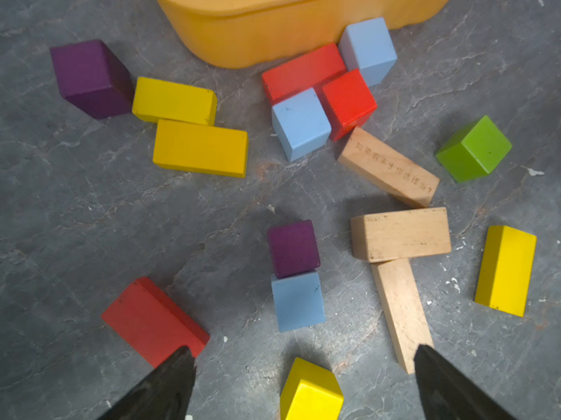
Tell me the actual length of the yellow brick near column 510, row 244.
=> 0.059 m.
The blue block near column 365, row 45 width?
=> 0.034 m.
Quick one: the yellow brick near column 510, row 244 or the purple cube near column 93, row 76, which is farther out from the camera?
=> The yellow brick.
